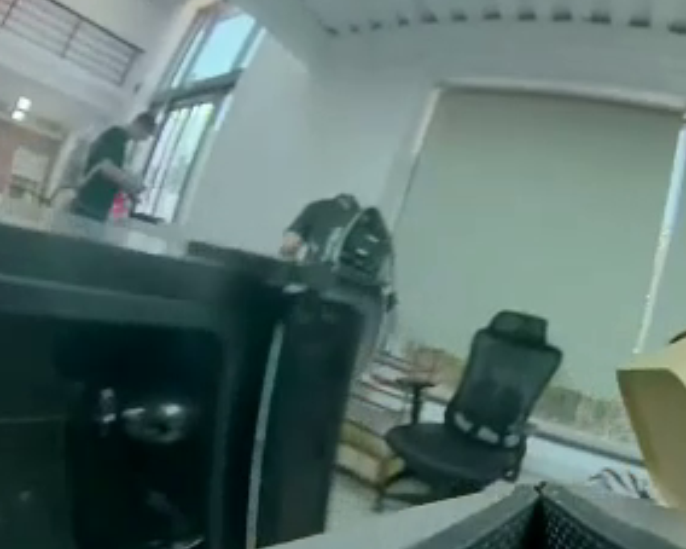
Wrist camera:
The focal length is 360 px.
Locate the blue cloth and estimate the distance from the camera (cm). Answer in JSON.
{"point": null, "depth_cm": null}
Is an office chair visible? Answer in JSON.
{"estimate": true}
